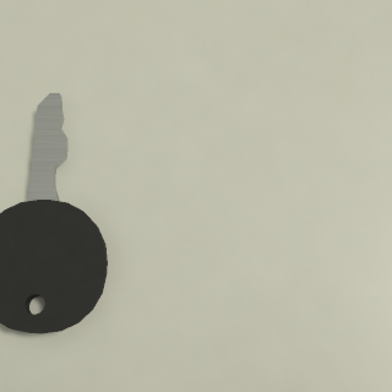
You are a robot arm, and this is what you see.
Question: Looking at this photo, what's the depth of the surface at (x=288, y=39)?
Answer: 152 mm

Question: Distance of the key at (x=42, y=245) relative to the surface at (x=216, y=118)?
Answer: 46 mm

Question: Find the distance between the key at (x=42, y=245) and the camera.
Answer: 138 mm

